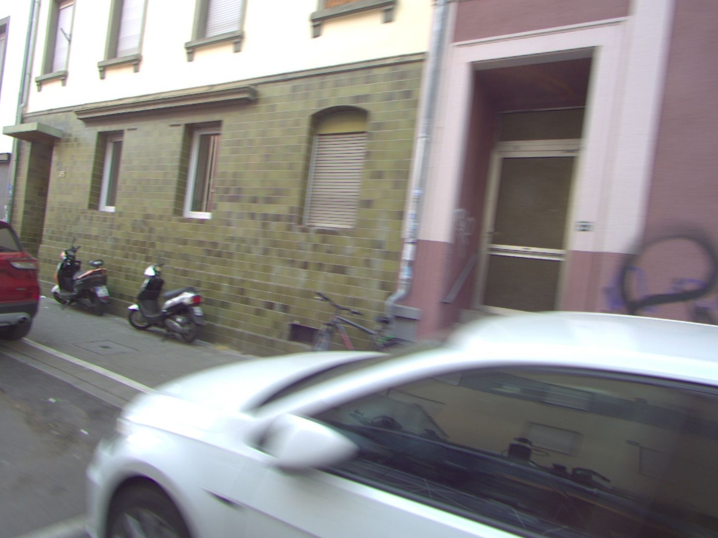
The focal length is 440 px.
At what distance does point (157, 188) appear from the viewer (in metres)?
7.94

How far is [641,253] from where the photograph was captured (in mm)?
4324

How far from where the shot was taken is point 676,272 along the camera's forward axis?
13.8 feet

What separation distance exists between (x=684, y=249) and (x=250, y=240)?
531cm

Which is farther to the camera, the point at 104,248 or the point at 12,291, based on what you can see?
the point at 104,248

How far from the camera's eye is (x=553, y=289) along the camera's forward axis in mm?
5953

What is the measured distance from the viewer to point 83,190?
9.15 m

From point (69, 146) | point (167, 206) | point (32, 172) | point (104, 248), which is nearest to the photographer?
point (167, 206)

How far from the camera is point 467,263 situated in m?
6.11

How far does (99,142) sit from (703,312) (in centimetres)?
1029

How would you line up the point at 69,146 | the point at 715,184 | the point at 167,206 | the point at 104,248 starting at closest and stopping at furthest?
1. the point at 715,184
2. the point at 167,206
3. the point at 104,248
4. the point at 69,146

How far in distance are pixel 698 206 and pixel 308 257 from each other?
14.1 ft

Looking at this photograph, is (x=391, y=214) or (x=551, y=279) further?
(x=551, y=279)

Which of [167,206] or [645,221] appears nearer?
[645,221]

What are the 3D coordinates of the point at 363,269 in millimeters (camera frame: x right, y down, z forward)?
(55, 4, 5757)

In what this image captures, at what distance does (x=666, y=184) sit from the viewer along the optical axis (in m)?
4.29

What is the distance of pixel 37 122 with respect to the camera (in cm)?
1026

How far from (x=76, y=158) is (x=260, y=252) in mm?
5729

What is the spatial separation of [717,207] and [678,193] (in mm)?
314

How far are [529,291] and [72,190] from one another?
30.4ft

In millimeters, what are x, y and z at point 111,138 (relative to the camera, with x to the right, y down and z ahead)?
(-5212, -2635, 9166)

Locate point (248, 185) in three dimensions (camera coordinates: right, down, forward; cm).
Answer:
(-171, -124, 684)

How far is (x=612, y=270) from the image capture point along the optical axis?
4.41 meters
